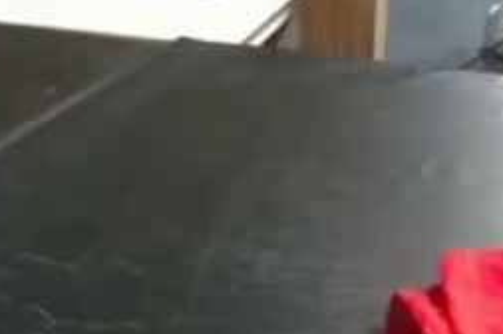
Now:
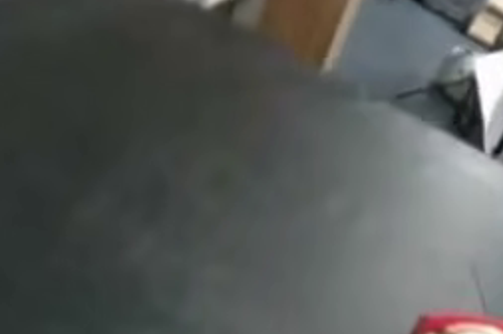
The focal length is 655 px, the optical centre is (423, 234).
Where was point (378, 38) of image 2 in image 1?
[416, 26]
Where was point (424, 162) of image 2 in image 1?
[500, 107]
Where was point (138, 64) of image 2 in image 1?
[209, 114]
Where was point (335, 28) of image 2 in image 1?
[372, 26]
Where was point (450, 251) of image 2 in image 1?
out of view
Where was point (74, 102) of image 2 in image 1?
[167, 163]
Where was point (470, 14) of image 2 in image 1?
out of view
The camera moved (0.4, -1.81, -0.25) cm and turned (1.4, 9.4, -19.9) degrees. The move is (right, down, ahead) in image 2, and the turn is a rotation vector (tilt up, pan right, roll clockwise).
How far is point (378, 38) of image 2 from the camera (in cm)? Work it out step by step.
Match in image 1: (416, 26)
Lens distortion: small
With the camera's turn undone = (416, 26) rotated by (-1.4, -9.4, 19.9) degrees = (379, 33)
Disparity in y = 33 - 38 = -5 px, too small to triangulate
Depth by eye ≈ 430.2 cm
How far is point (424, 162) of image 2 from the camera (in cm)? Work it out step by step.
Match in image 1: (500, 107)
Lens distortion: small
With the camera's turn undone = (500, 107) rotated by (-1.4, -9.4, 19.9) degrees = (429, 139)
Disparity in y = 139 - 162 = -23 px
Pixels from centre = 139 - 234 = -95 px
Depth = (focal length * move down - pixels from centre * move ahead) / disparity = (655 * (-1.81) - (-95) * (-0.25)) / (-23) = (-1185.55 - 23.75) / (-23) = -1209.3 / (-23) = 52.6 cm
